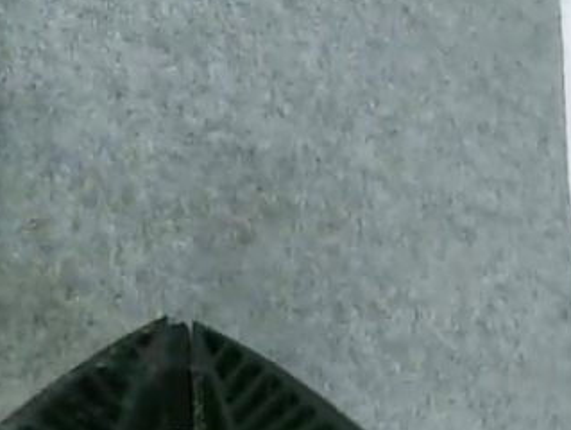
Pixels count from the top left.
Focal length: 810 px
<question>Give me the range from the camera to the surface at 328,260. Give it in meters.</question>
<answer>0.419 m</answer>
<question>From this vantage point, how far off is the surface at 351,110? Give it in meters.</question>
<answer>0.447 m</answer>
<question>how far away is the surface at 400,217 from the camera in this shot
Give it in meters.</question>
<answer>0.456 m</answer>
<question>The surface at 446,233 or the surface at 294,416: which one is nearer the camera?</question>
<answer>the surface at 294,416</answer>
